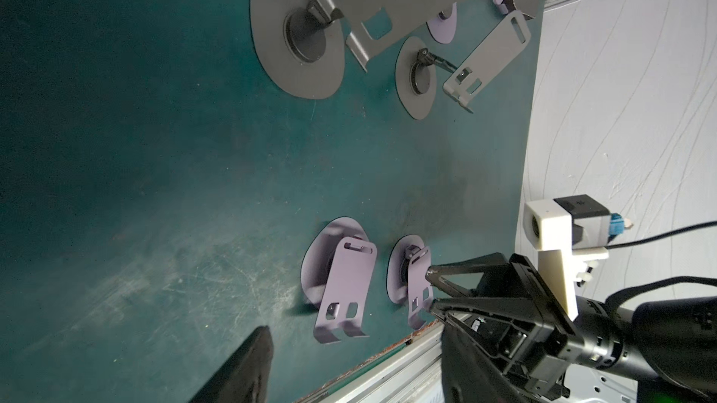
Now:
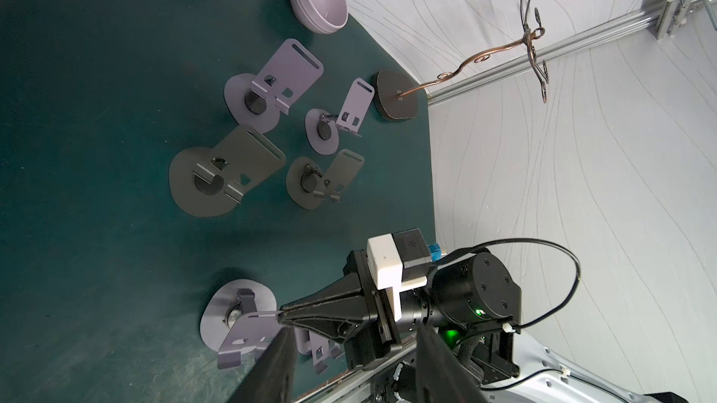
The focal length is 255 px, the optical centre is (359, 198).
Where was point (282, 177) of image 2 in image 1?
[394, 59]
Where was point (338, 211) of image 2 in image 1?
[444, 130]
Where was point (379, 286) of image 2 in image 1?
moved
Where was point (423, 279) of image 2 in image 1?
moved
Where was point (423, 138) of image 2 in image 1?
[532, 54]
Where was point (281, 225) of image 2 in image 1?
[386, 134]
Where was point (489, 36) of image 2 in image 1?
out of view
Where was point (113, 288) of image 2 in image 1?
[176, 185]
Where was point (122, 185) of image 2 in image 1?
[180, 5]
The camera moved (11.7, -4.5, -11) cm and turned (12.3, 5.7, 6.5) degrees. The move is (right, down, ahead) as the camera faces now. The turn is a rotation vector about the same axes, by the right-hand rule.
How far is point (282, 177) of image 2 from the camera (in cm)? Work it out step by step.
In image 1: (394, 59)
Lens distortion: small, but non-square pixels can throw off triangulation
Depth: about 40.6 cm
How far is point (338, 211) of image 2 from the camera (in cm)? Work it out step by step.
In image 1: (444, 130)
Lens distortion: small
Corrected for the turn = (444, 130) rotated by (-12.3, -5.7, -6.5) degrees = (409, 180)
Disparity in x = 409 - 338 = 71 px
Pixels from centre = 409 - 359 = 50 px
Depth = (focal length * move right - pixels from centre * move ahead) / disparity = (255 * 11.7 - 50 * (-11)) / 71 = (2983.5 - (-550)) / 71 = 3533.5 / 71 = 49.8 cm
